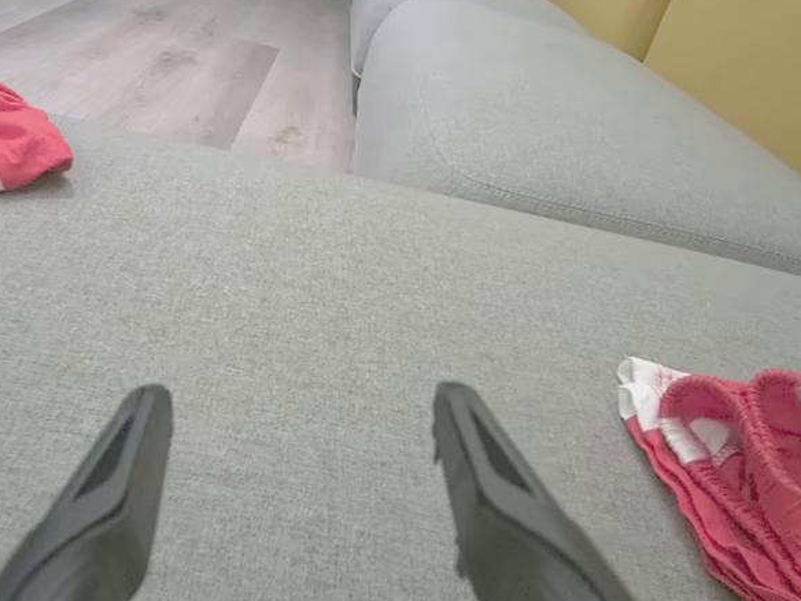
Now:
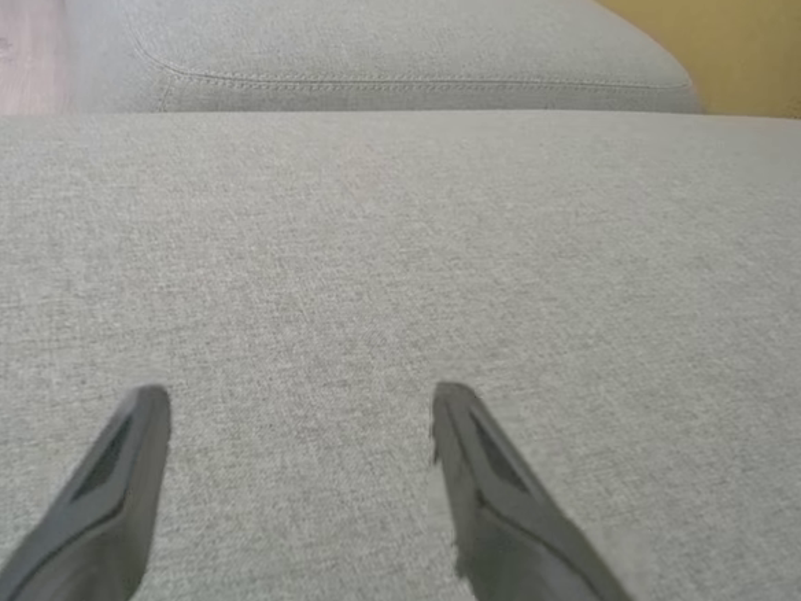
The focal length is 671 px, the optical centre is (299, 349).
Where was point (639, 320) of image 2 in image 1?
hidden
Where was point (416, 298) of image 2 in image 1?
[631, 331]
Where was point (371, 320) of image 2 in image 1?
[600, 333]
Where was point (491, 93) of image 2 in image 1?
[713, 249]
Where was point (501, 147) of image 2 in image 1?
[710, 274]
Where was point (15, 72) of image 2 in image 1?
[300, 154]
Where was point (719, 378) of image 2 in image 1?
out of view
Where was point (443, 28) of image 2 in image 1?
[683, 190]
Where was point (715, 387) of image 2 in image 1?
out of view
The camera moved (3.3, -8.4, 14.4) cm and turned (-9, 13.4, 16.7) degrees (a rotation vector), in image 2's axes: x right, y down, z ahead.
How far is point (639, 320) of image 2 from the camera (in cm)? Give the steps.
Same point in image 1: hidden, so can't triangulate
Estimated depth ≈ 22.2 cm
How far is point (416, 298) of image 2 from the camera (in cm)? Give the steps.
Same point in image 1: (631, 331)
Lens distortion: small
Corrected for the turn = (631, 331) rotated by (9, -13.4, -16.7) degrees = (428, 163)
Shift in y = 163 - 298 = -135 px
Pixels from centre = 163 - 349 = -186 px
Depth = (focal length × move down - pixels from centre × move ahead) / shift = (671 × (-8.4) - (-186) × 14.4) / (-135) = (-5636.4 - (-2678.4)) / (-135) = -2958 / (-135) = 21.9 cm
